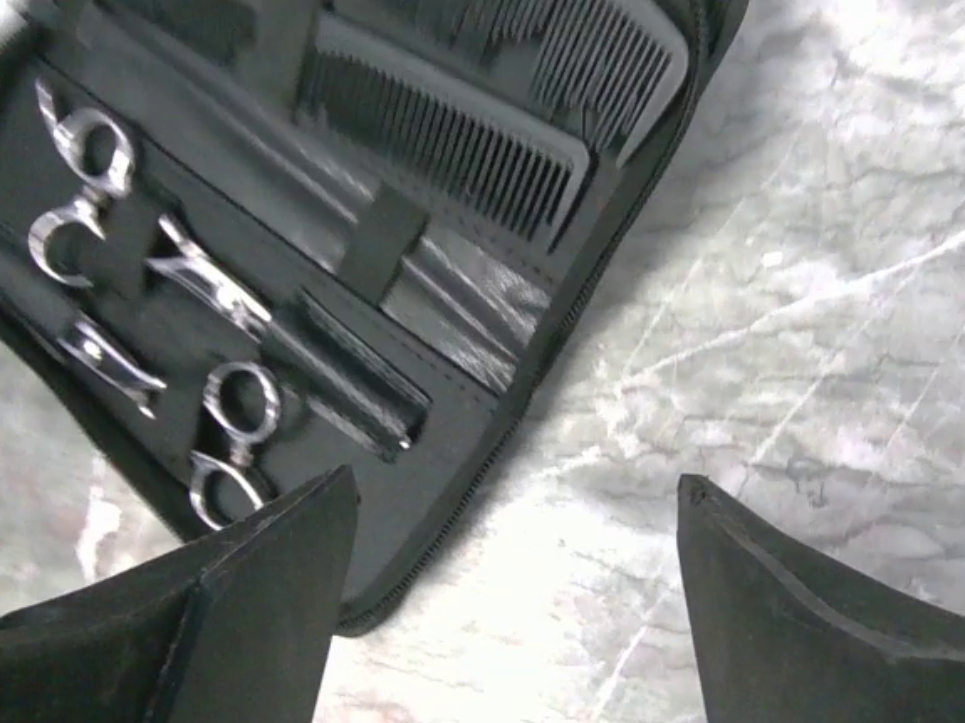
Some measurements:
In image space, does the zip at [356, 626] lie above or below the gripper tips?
Below.
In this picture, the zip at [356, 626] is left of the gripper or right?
Left.
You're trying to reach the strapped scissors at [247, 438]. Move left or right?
Left.
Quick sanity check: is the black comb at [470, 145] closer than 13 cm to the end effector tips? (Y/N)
Y.
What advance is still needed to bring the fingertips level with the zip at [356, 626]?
0.7 cm.
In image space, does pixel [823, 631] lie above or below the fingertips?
Below.
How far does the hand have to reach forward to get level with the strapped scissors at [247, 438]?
4.9 cm.
